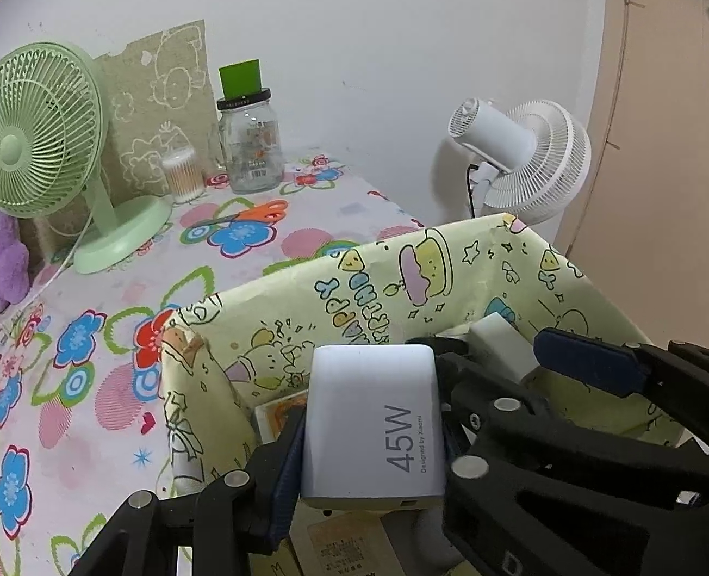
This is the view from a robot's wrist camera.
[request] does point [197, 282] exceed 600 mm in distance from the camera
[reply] no
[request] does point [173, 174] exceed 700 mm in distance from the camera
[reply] no
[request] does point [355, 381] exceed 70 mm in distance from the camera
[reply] yes
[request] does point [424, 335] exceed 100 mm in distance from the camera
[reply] yes
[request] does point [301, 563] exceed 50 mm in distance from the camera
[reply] yes
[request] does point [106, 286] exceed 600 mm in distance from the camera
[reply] no
